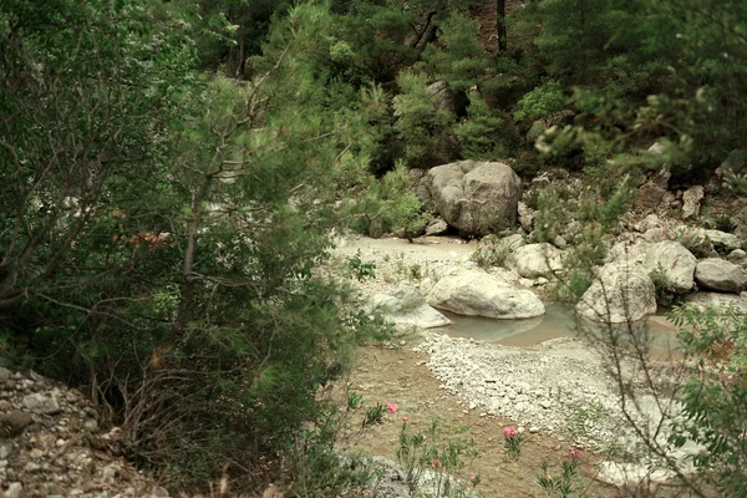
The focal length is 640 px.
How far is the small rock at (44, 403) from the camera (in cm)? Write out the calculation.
Edge pixels: (22, 401), (59, 405)
True span ~ 20.8 cm
Span in pixels = sqrt((59 - 22)**2 + (405 - 401)**2) = 37 px
Distance = focal length * true span / span in pixels = 640 * 20.8 / 37 = 359.8 cm
